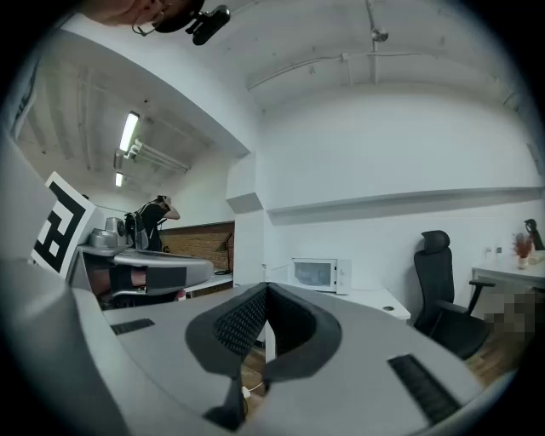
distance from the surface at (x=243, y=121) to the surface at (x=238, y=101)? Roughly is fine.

0.3 m

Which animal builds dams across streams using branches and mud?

The beaver

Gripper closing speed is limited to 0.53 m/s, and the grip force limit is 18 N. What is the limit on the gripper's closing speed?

0.53 m/s

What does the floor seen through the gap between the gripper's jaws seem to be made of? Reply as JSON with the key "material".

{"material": "wood"}

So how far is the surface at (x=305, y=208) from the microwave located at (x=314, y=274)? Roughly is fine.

0.6 m

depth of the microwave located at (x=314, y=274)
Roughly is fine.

0.9 m

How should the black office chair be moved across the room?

Roll it slowly by its backrest

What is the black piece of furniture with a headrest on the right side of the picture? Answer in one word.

Chair

